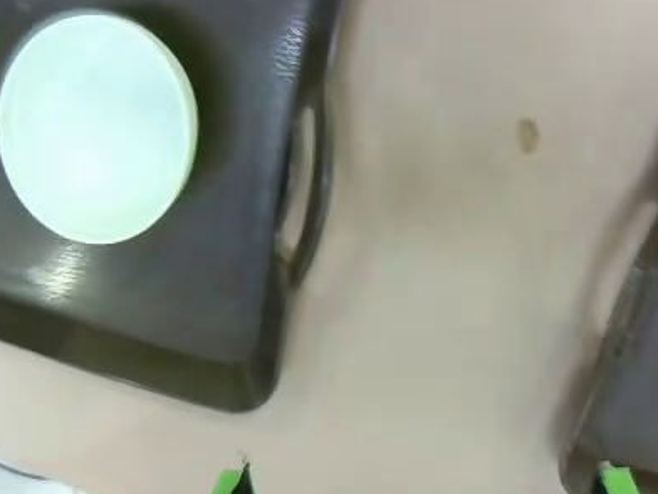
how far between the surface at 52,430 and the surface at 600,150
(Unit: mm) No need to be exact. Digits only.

439

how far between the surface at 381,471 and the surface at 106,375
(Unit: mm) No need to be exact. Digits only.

193

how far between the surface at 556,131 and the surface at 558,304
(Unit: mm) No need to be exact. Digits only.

98

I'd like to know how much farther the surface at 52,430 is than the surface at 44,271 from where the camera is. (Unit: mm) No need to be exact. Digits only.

64

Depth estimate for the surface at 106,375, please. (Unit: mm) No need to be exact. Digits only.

369

